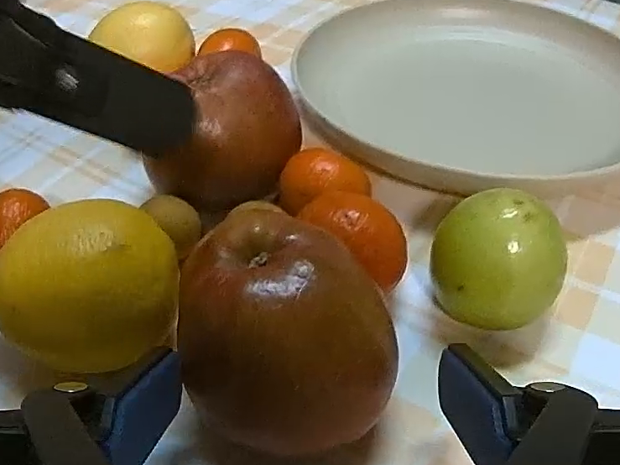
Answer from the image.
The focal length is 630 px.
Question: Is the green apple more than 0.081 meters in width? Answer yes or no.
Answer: no

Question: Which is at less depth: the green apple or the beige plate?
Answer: the green apple

